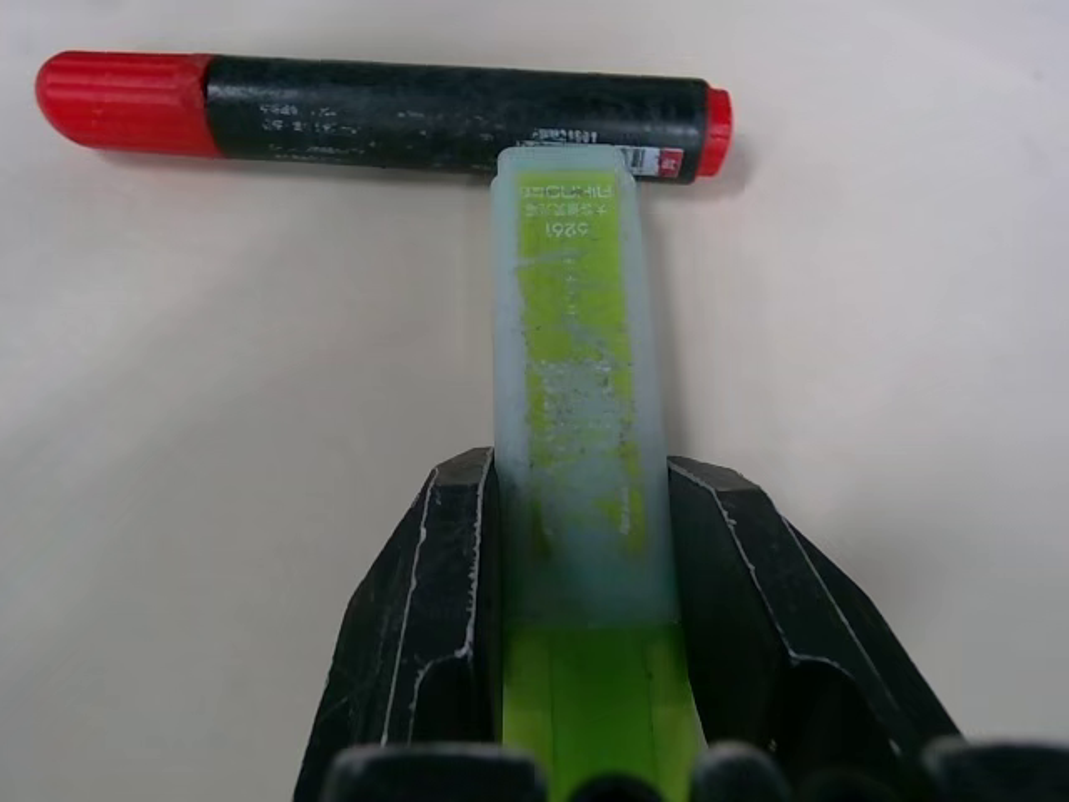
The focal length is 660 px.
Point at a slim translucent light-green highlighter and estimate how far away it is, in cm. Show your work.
Position in the image: (583, 420)
Opposite edges: (498, 477), (667, 472)
Size in pixels = √((667 - 498)² + (477 - 472)²) = 169 px
Actual size ≈ 2.2 cm
Depth = focal length × actual size / size in pixels = 660 × 2.2 / 169 = 8.6 cm
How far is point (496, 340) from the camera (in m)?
0.096
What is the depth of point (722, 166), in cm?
13.0
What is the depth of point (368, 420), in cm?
10.8
